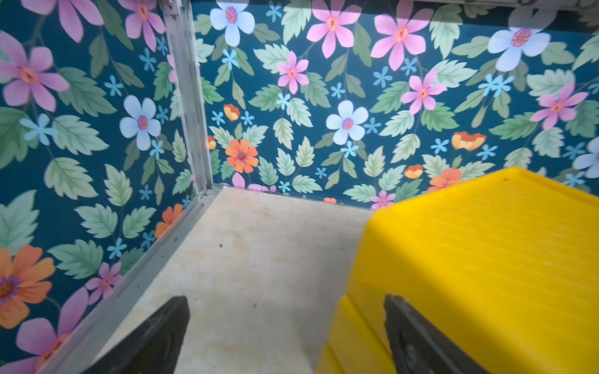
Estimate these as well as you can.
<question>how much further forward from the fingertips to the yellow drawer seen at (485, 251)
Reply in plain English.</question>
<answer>The yellow drawer seen at (485, 251) is 0.023 metres ahead.</answer>
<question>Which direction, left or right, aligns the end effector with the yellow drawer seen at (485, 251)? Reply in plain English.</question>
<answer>right</answer>
